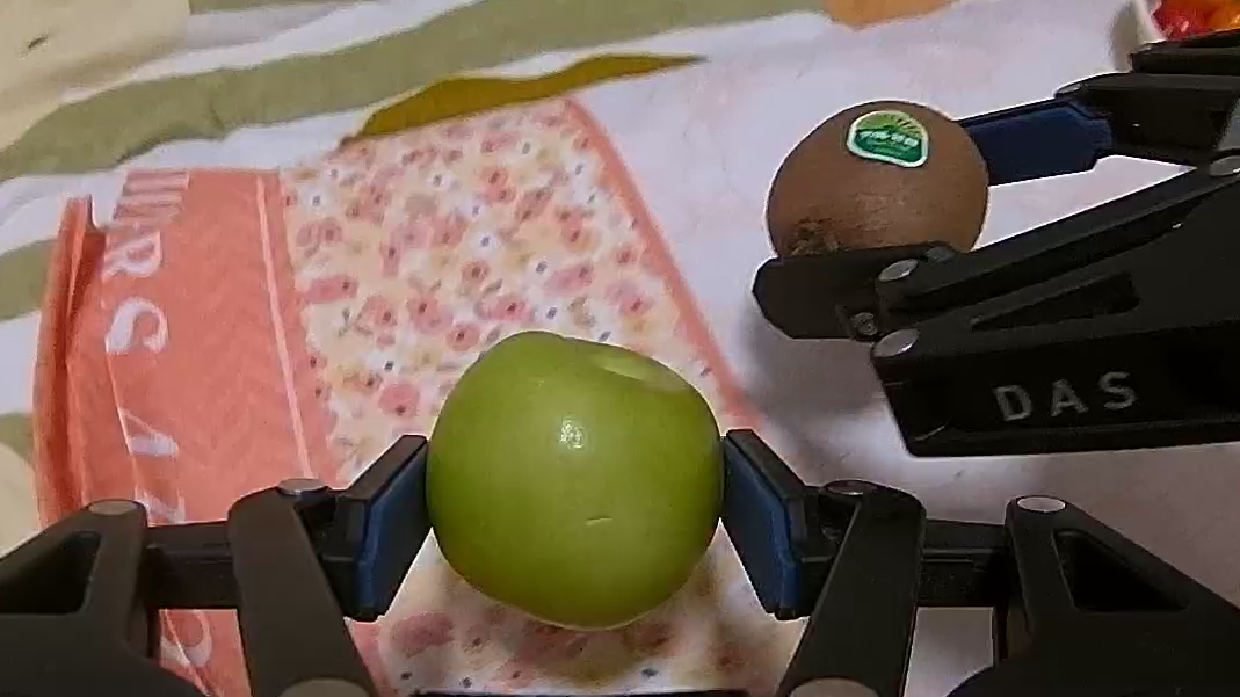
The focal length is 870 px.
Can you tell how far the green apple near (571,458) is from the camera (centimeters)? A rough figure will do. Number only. 12
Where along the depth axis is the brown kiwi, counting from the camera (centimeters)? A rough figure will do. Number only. 18
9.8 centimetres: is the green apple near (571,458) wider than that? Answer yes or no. no
